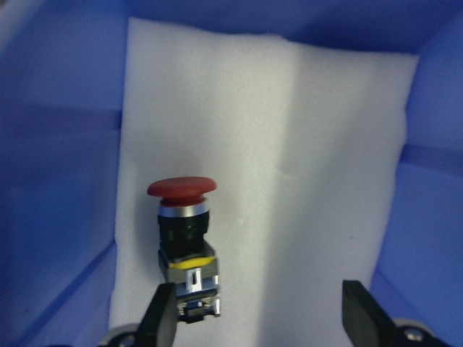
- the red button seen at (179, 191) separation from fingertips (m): 0.067
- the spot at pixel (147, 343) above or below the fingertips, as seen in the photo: below
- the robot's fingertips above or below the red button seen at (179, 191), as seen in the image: below
